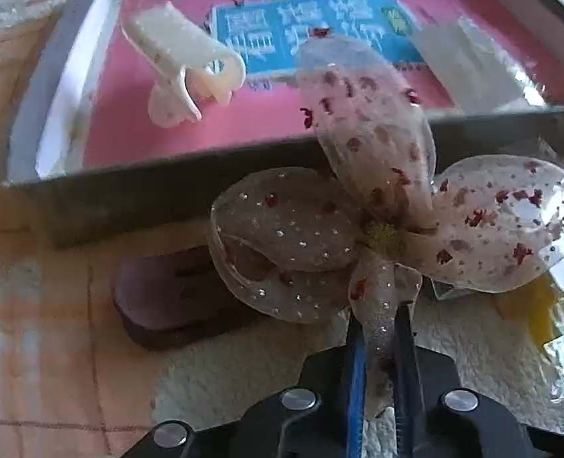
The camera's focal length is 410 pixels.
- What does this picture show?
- A black gripper is at a sheer, pale bow dotted with dark red flecks, beside a shallow box with a pink inside and a few small items in it.
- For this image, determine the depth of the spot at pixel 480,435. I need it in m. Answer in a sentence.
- The camera is separated from the spot at pixel 480,435 by 0.059 metres.
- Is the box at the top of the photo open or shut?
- It is open.
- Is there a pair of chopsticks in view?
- No, there are none.
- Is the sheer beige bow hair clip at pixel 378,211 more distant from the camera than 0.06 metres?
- yes
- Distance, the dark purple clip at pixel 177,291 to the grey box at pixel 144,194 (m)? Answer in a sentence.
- The segment joining the dark purple clip at pixel 177,291 and the grey box at pixel 144,194 has a length of 0.035 metres.
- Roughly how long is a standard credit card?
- About 8.6 centimetres
